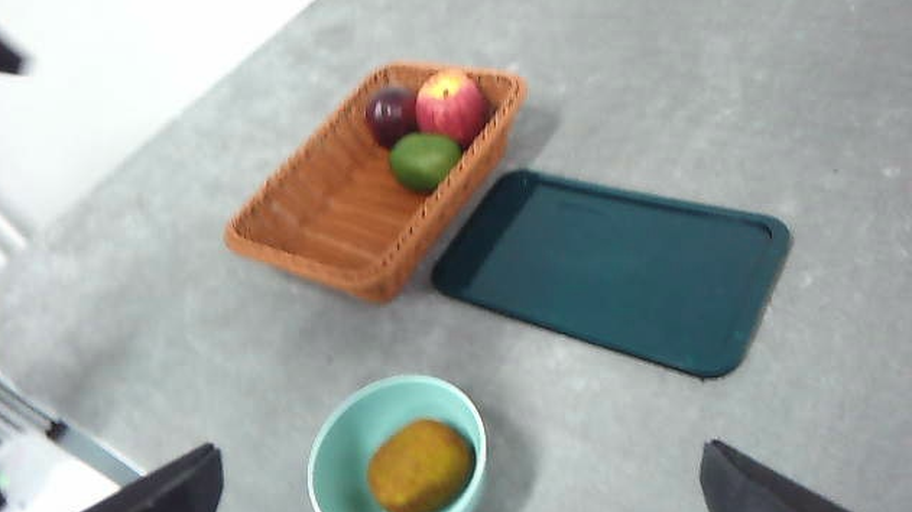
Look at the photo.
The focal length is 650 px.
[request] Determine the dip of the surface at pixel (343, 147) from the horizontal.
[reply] 71 deg
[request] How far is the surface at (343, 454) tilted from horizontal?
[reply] 66 deg
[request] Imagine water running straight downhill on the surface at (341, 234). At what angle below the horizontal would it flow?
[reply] 0 deg
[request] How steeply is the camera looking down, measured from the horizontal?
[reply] 45 deg
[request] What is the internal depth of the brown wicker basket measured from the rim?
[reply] 5.4 cm
